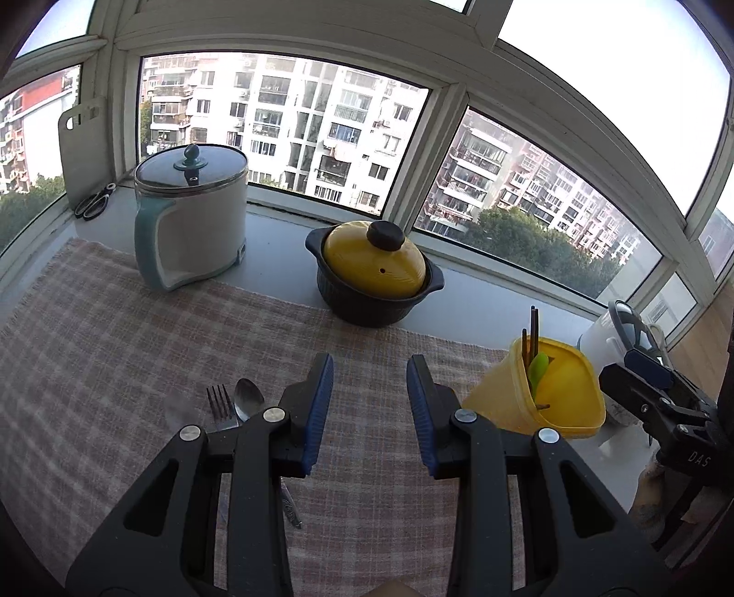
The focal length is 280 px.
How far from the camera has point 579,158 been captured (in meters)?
0.379

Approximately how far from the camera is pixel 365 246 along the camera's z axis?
0.354 meters

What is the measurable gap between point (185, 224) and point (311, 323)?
0.207 m

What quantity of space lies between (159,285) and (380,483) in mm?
341

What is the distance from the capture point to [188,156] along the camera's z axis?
0.282 m

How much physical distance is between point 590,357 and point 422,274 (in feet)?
1.318

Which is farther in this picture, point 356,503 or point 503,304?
point 503,304

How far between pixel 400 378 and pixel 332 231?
0.714 feet

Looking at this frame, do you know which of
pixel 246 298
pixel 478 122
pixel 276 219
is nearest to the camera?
pixel 246 298

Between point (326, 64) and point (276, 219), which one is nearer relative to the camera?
point (326, 64)

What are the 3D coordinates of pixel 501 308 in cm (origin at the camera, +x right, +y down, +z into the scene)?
(27.4, 3.9, 53.4)

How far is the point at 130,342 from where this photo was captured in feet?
0.824

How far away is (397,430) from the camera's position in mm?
294

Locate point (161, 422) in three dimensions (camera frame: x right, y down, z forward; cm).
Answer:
(-21.4, 13.7, 21.1)

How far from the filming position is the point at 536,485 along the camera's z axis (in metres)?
0.050

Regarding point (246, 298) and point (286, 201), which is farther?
point (286, 201)

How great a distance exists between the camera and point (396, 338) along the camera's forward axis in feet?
1.286

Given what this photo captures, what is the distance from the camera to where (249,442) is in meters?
0.064

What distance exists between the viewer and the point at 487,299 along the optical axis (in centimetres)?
54.1

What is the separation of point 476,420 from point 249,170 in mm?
597

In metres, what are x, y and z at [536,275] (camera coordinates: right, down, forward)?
(0.440, -0.038, 0.645)

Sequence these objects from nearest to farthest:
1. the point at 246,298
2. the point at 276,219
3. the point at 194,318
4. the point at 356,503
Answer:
the point at 356,503, the point at 194,318, the point at 246,298, the point at 276,219

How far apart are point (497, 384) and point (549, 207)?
1.551 ft
